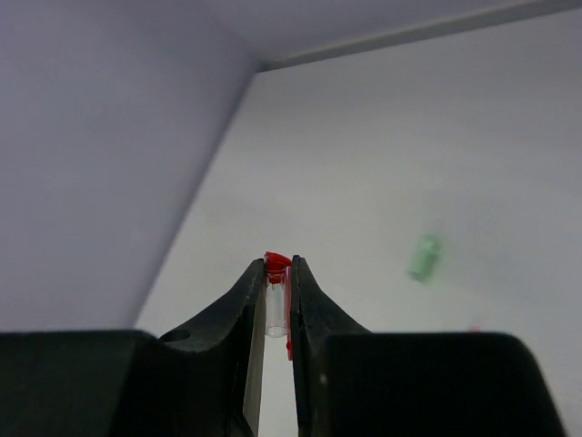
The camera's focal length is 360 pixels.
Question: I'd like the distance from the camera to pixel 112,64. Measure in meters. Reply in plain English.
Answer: In camera coordinates, pixel 112,64 has a depth of 0.592 m.

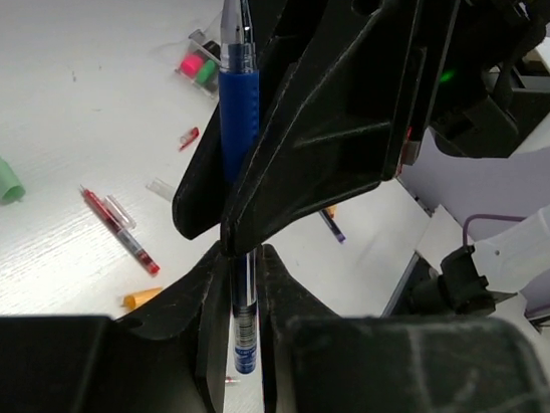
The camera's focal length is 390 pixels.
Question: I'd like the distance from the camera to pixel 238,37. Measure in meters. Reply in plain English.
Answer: In camera coordinates, pixel 238,37 has a depth of 0.090 m.

